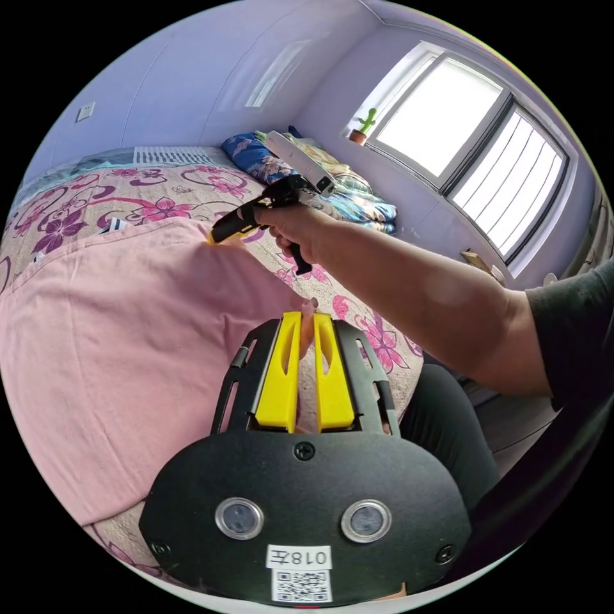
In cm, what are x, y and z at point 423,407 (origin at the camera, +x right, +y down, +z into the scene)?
(21.9, 18.0, 27.8)

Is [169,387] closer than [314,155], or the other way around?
[169,387]

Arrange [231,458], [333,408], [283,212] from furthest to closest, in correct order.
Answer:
[283,212] → [333,408] → [231,458]

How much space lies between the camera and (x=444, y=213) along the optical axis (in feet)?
2.773

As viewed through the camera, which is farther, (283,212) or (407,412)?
(407,412)

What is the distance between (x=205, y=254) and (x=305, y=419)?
10.84 inches

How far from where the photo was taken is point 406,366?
1.065 ft

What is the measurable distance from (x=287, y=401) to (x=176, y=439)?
15.3 cm

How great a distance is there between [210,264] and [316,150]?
113.2 cm

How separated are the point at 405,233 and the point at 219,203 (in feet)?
3.564

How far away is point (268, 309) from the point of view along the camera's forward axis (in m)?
0.250

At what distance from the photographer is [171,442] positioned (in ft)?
0.370

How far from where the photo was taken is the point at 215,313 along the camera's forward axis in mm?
212

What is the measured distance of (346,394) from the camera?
0.229 feet

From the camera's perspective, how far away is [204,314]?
0.203m

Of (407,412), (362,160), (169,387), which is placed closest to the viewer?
(169,387)

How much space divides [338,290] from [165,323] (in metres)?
0.321

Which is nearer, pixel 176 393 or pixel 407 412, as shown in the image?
pixel 176 393

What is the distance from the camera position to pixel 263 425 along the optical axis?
6.0cm

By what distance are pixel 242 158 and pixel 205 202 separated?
655mm

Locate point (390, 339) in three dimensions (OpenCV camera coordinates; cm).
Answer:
(17.6, 5.7, 36.4)

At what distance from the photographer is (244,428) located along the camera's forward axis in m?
0.057

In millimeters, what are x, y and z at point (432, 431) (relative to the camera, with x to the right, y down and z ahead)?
(222, 213, 238)
